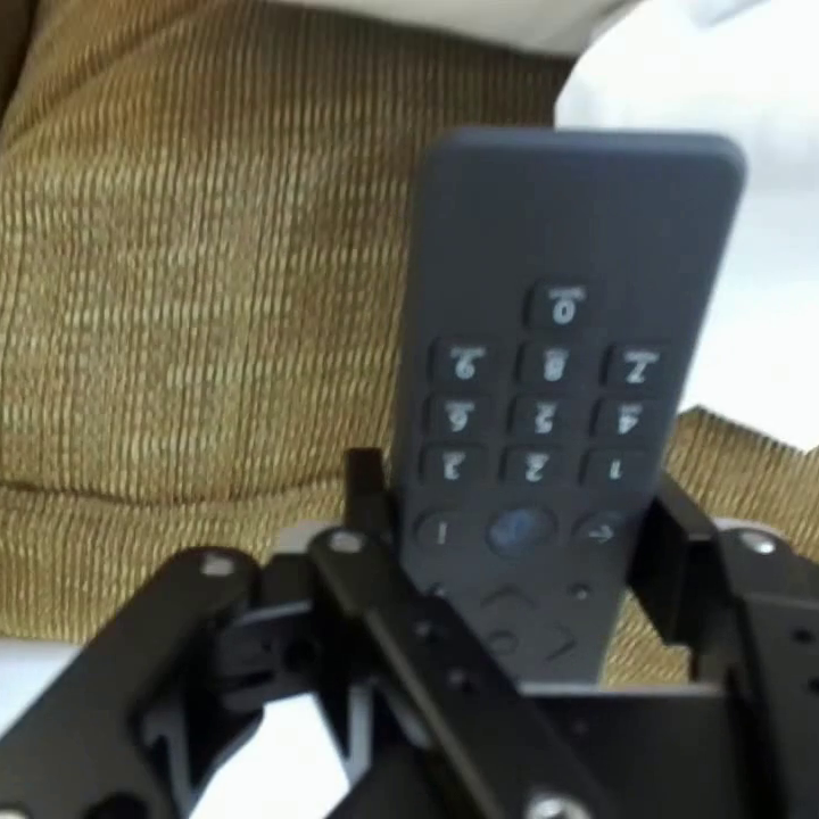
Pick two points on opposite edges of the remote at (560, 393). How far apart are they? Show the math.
Physical size ≈ 4.6 cm
Endpoints: (402, 348), (672, 425)
Size in the image = sqrt((672 - 402)^2 + (425 - 348)^2) = 281 px
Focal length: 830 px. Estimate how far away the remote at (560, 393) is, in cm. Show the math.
Distance from the camera = focal length * physical size / size in the image = 830 * 4.6 / 281 = 13.6 cm
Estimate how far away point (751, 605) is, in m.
0.10
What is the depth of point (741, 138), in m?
0.18
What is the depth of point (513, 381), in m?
0.13
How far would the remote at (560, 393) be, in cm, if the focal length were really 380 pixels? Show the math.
Distance from the camera = focal length * physical size / size in the image = 380 * 4.6 / 281 = 6.2 cm
